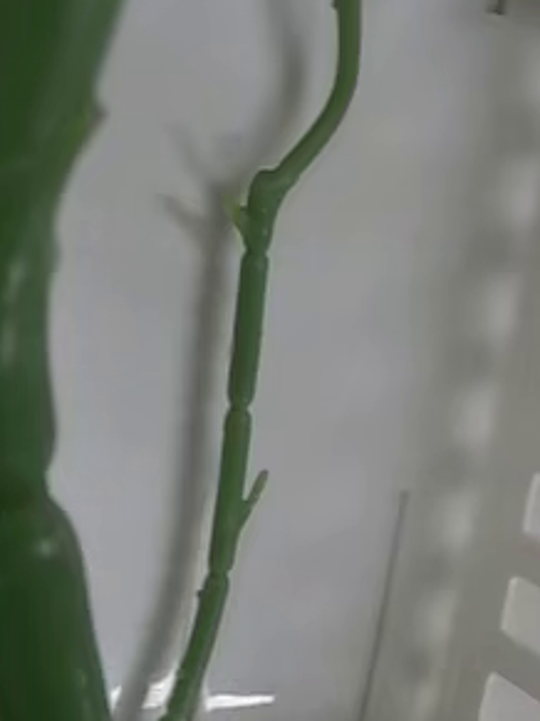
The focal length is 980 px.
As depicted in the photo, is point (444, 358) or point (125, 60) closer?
point (125, 60)

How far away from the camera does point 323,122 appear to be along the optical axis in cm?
18.6

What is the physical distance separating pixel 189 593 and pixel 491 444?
0.08 m

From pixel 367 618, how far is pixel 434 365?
0.195 ft

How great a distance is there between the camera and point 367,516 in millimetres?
215

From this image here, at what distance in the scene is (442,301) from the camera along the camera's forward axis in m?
0.21

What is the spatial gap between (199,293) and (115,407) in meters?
0.03

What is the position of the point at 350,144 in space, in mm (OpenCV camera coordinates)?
(15, -42, 195)

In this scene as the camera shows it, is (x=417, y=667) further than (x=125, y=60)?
Yes

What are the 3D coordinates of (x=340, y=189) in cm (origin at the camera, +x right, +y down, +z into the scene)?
(1.4, -3.3, 19.6)

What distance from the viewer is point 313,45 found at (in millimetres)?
187

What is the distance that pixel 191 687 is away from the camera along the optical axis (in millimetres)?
201

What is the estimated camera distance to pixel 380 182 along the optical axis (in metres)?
0.20

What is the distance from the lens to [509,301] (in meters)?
0.22

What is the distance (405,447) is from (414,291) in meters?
0.03

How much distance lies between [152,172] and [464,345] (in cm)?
8.1

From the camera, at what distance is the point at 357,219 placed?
0.20 m

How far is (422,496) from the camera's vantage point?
0.725 feet

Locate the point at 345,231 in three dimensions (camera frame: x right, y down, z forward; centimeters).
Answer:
(1.5, -2.5, 19.8)

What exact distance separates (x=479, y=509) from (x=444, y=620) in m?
0.03
